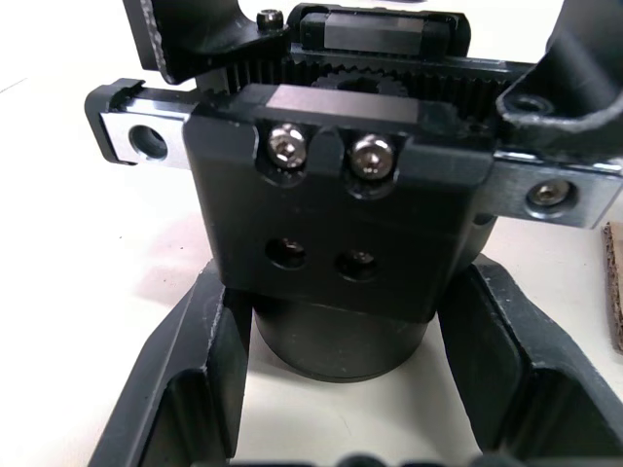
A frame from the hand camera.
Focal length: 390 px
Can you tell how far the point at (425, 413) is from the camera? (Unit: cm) It's roughly 8 cm from the lens.
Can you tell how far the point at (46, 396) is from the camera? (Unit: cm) Approximately 8 cm.
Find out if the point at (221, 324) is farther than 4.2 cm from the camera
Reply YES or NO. YES
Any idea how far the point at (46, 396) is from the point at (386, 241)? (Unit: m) Close to 0.08 m.
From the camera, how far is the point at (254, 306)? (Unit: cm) Estimated at 8 cm.
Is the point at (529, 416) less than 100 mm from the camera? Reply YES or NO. YES
